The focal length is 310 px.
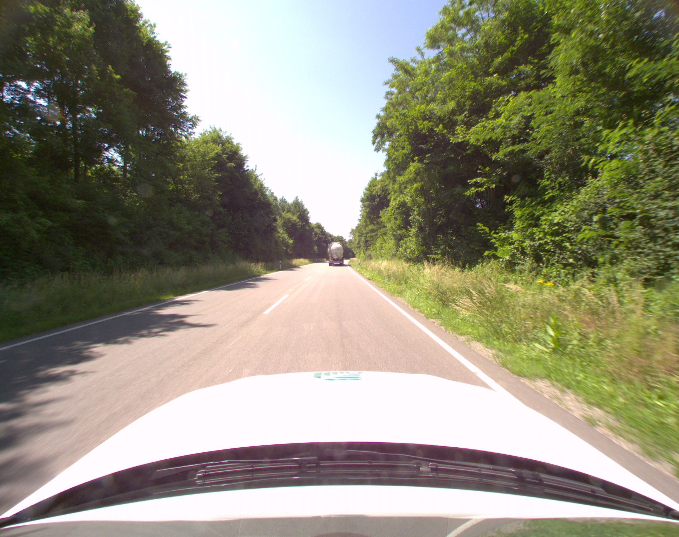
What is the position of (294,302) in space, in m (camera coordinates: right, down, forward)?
(-1.54, 1.12, 10.44)

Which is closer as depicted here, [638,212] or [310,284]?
[638,212]

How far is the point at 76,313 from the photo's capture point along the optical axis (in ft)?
28.2

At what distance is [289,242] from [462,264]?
189ft

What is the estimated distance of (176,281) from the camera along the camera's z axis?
14.7 meters

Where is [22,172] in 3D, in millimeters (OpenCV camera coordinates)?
(-10812, -3209, 10096)

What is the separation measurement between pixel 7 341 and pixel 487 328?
879cm

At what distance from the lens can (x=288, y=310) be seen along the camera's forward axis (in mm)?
8840

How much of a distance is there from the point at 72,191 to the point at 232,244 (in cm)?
1997

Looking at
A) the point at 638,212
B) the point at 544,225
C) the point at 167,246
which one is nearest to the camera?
the point at 638,212

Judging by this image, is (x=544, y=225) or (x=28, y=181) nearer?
(x=544, y=225)

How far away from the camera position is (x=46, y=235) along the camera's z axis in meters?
11.3

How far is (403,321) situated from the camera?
731 centimetres

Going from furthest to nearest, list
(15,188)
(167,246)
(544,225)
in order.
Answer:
(167,246) → (15,188) → (544,225)

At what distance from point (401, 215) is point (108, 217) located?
22184 mm

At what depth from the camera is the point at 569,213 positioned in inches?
320

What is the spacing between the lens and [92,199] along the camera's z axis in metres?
14.6

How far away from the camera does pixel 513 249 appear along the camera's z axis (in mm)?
11282

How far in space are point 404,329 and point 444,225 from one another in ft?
48.3

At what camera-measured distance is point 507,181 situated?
46.6 feet

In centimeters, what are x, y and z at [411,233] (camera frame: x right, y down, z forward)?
(587, -281, 2512)

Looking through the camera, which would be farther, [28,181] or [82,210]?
[82,210]

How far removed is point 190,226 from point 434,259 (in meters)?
17.3
